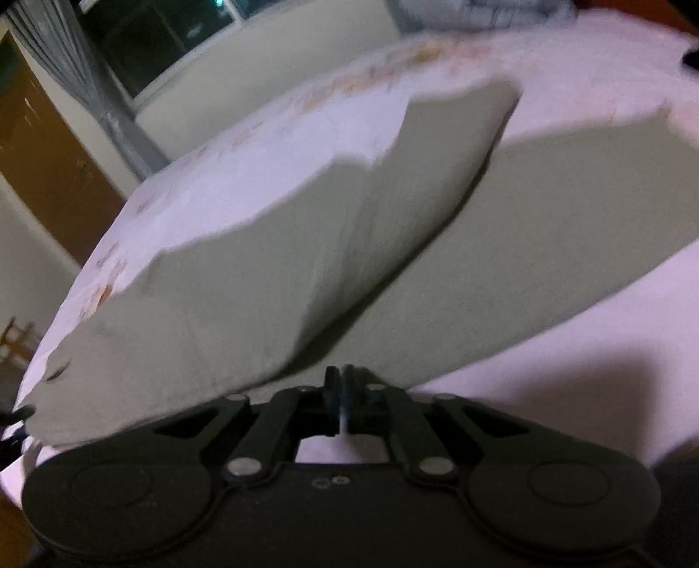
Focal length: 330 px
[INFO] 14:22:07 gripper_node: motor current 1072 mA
Find the depth of the spot at pixel column 272, row 84. Answer in a sentence. It's roughly 57.4 inches from the lens.
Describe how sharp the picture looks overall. Soft and somewhat blurry.
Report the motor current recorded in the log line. 1072 mA
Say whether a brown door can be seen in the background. Yes, on the left.
Does the pink bedsheet at column 262, row 166 sit beyond the 40 inches mark from the camera? Answer yes or no. no
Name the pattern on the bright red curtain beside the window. The curtain is grey, not bright red.
